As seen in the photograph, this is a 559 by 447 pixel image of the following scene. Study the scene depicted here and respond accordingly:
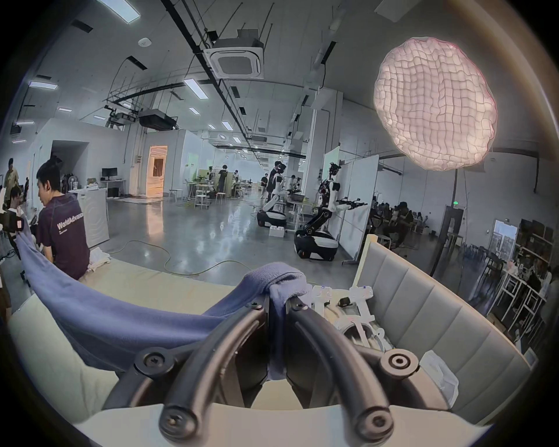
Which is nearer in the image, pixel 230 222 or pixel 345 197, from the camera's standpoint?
pixel 345 197

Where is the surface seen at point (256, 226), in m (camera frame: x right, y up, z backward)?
(-0.556, -0.067, -3.983)

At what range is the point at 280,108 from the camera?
589.4cm

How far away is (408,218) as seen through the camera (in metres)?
3.349

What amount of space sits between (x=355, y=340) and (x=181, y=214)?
4.645 m

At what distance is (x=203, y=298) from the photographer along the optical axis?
73.6 cm

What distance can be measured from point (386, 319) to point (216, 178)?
679.1cm

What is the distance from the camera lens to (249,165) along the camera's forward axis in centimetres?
679.8

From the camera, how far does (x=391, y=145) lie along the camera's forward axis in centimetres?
585.5

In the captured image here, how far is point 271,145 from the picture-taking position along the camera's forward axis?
22.922 ft

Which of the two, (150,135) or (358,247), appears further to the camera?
(150,135)

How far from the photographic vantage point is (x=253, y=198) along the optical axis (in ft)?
22.126

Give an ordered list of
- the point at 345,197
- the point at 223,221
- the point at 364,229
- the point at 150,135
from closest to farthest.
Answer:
the point at 364,229 < the point at 345,197 < the point at 223,221 < the point at 150,135

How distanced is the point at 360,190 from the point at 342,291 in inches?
85.92

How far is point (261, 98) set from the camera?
5.402m

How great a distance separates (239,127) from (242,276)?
671.5 centimetres

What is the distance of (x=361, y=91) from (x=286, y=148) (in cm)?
397.9

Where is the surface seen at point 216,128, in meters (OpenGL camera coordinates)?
(-2.831, 4.281, -6.289)

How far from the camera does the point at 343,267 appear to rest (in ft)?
7.892

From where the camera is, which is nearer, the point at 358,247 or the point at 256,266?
the point at 256,266

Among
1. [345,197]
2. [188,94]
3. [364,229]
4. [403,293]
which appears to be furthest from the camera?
[188,94]

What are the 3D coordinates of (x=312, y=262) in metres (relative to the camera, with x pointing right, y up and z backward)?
(0.506, -0.596, -2.461)

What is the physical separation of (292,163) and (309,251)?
5.080m
